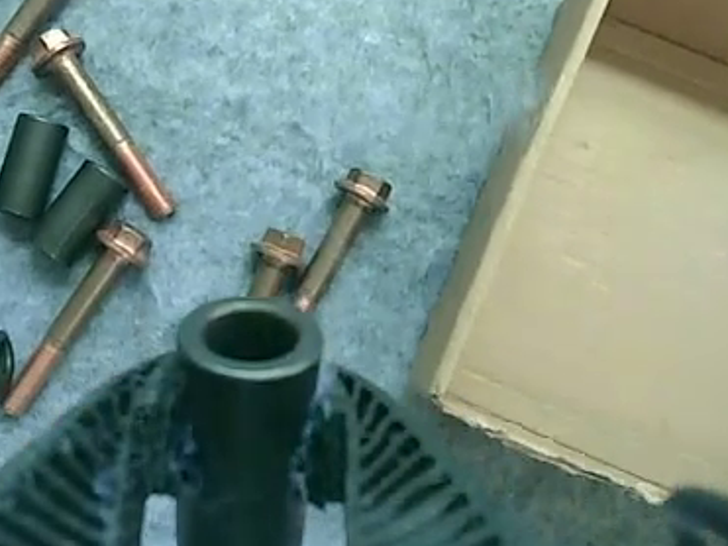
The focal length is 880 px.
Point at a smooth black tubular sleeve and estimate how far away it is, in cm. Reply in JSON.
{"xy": [242, 491], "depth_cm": 11.4}
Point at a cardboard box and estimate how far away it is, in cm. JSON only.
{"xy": [666, 315], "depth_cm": 30.8}
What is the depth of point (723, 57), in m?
0.315
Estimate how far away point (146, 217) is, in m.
0.311
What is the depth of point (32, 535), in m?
0.090
